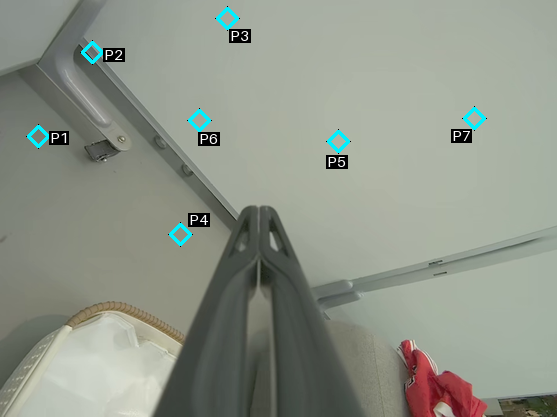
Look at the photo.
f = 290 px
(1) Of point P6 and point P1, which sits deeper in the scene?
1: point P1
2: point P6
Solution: 2
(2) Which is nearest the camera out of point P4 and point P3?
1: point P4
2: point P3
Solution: 2
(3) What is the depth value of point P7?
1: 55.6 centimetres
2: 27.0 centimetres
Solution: 1
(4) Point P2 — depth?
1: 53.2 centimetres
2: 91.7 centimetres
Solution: 1
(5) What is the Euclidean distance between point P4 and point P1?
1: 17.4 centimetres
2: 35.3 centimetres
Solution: 2
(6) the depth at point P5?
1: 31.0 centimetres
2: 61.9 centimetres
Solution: 2
